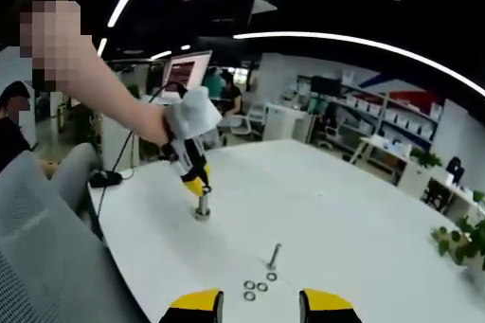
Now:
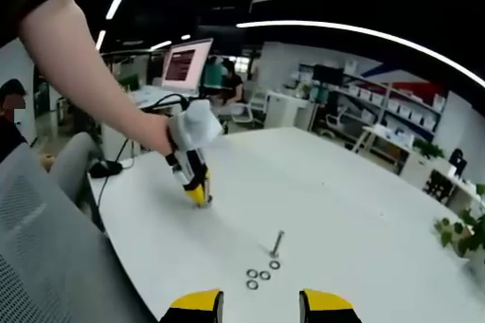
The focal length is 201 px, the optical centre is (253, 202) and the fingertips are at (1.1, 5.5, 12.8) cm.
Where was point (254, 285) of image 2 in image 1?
[251, 296]
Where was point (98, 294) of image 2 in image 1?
[98, 302]
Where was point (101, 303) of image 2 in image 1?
[100, 312]
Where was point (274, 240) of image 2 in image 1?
[271, 252]
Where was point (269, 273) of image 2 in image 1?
[266, 284]
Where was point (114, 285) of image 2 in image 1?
[113, 295]
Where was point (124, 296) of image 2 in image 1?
[123, 306]
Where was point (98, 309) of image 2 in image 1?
[98, 317]
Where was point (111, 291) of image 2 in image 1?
[110, 300]
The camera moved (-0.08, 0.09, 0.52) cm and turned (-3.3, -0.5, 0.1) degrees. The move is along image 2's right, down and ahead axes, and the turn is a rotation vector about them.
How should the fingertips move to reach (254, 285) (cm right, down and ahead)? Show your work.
Same point in image 1: (251, 296)
Lens distortion: small
Corrected for the turn = (251, 296) rotated by (3.3, 0.5, -0.1) degrees = (253, 282)
Shift in y = 282 - 285 = -3 px, too small to triangulate
Estimated depth ~ 29.5 cm
Right of the camera ~ 0.1 cm
Down from the camera ~ 12.9 cm
From the fingertips = (right, down, depth) - fingertips = (0.1, 12.9, 29.5) - (1.1, 5.5, 12.8) = (-1.0, 7.4, 16.7) cm
Between the fingers? no
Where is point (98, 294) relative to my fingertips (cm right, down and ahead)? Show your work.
Same point in image 1: (98, 302)
Lens distortion: too large to triangulate
Estimated depth ~ 20.3 cm
Right of the camera ~ -22.5 cm
Down from the camera ~ 13.3 cm
From the fingertips = (right, down, depth) - fingertips = (-22.5, 13.3, 20.3) - (1.1, 5.5, 12.8) = (-23.6, 7.8, 7.5) cm
Between the fingers? no
